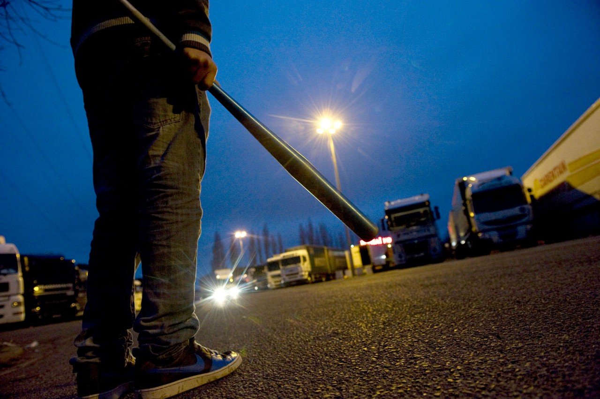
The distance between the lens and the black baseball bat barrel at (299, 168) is 103.9 cm.
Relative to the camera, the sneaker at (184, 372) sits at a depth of 94.0 cm.
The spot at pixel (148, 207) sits 97.3 cm from the camera.
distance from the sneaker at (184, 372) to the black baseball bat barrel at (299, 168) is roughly 54.7 cm
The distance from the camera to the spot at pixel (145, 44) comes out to 103.8 cm.
